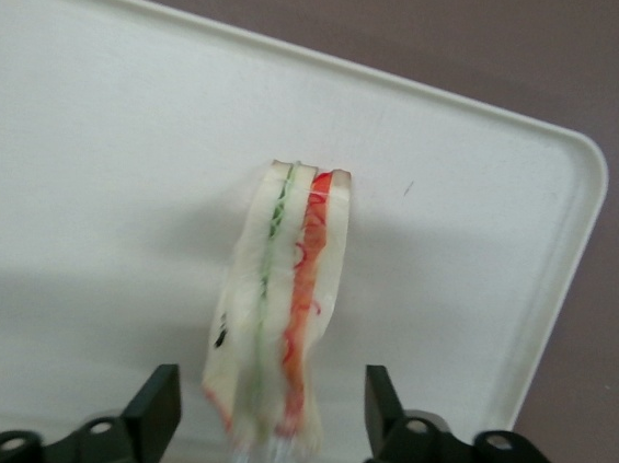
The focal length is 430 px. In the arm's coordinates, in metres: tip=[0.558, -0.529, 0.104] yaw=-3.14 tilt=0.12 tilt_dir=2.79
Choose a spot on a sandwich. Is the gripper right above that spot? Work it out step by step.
Sandwich: at (276, 316)
Going straight down, the gripper lands at: (272, 354)
Gap right in the picture ≈ 0.003 m
Gap up in the picture ≈ 0.015 m
Picture right, in the arm's axes = (cos(yaw), sin(yaw)) = (cos(-3.14), sin(-3.14)) = (-1.000, -0.002)
Picture up, in the arm's axes = (-sin(yaw), cos(yaw)) = (0.002, -1.000)
Move = gap right * picture right + gap up * picture up = 0.003 * (-1.000, -0.002) + 0.015 * (0.002, -1.000) = (-0.003, -0.015) m
Goal = tip + move = (0.558, -0.529) + (-0.003, -0.015) = (0.555, -0.544) m
Distance to move = sqrt((-0.003)^2 + (-0.015)^2) = 0.015 m
Lined up (within 0.02 m)? 0.015 < 0.02, so yes
